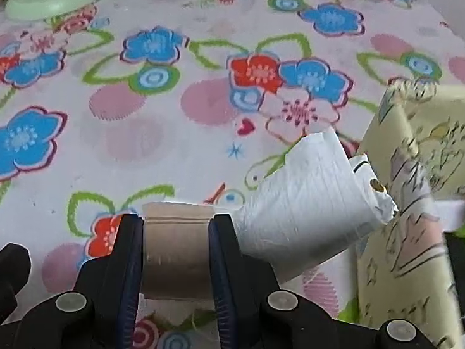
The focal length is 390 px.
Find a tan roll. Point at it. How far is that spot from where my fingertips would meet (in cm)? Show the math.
Where the fingertips would meet: at (177, 236), depth ≈ 12.9 cm
Tan roll: at (175, 233), depth ≈ 11.8 cm
Ahead = object depth - fingertip depth = 11.8 - 12.9 = -1.1 cm
Right of the fingertips ≈ -0.1 cm
Down from the fingertips ≈ -0.4 cm
Straight-line distance = sqrt(ahead^2 + right^2 + down^2) = sqrt((-1.1)^2 + (-0.1)^2 + (-0.4)^2) = 1.2 cm
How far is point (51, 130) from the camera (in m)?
0.335
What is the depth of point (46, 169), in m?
0.299
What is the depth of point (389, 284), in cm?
14.0
